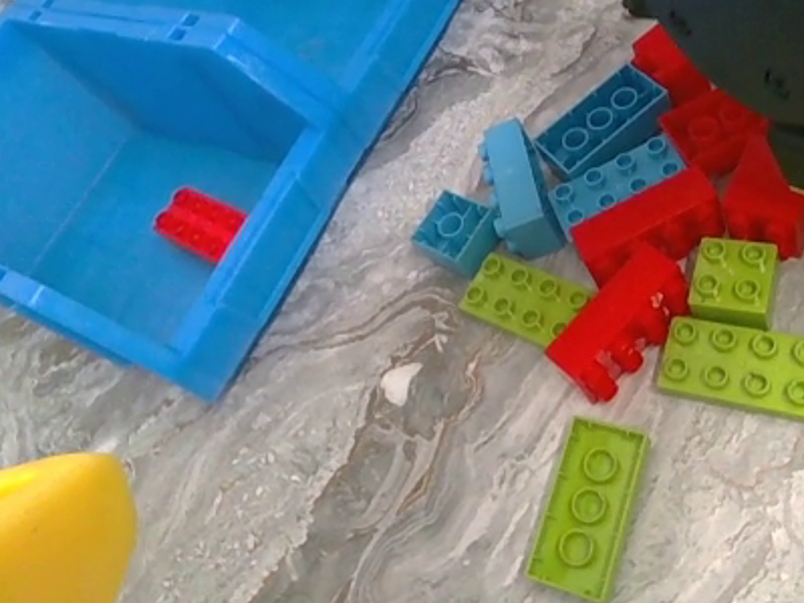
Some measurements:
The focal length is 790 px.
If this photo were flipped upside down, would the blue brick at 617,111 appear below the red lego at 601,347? yes
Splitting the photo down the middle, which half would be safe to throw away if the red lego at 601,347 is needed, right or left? left
